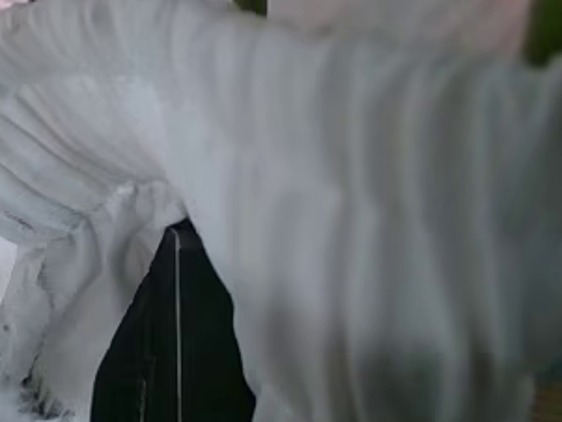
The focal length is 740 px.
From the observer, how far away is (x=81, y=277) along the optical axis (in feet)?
0.34

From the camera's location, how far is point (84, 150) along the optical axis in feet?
0.31

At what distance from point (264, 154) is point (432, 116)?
2.0 centimetres

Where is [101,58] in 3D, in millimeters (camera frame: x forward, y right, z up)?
(82, -20, 17)

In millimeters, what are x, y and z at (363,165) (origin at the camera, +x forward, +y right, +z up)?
(89, 9, 5)

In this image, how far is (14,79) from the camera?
88mm

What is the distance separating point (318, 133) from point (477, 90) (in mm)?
19

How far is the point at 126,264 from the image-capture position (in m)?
0.10

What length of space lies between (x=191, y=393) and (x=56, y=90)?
39 mm

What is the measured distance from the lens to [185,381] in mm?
78

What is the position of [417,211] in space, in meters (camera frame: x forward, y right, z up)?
(0.088, 0.015, 0.000)

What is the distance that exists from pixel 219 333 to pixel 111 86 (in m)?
0.03

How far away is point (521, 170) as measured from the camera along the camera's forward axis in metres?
0.09

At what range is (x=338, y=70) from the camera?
0.09 meters

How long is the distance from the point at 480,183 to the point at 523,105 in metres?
0.01

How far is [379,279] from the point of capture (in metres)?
0.09

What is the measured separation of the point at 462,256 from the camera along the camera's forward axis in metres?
0.09

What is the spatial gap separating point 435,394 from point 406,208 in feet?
0.07
